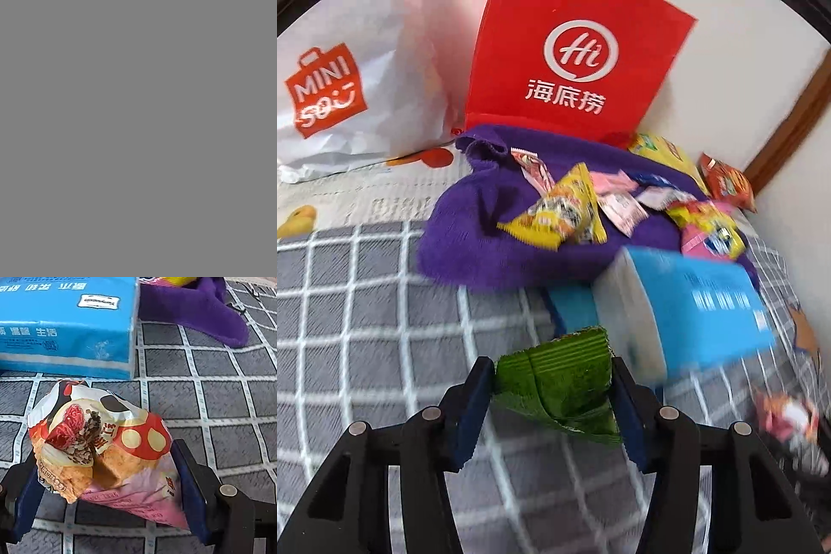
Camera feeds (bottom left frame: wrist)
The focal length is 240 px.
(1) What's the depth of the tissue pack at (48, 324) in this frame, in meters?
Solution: 0.136
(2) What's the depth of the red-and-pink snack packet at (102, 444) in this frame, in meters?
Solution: 0.078
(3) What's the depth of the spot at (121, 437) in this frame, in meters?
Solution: 0.081
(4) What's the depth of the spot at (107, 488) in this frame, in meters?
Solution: 0.079
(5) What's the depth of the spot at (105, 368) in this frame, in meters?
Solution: 0.168
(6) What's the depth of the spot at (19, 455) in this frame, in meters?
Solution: 0.141
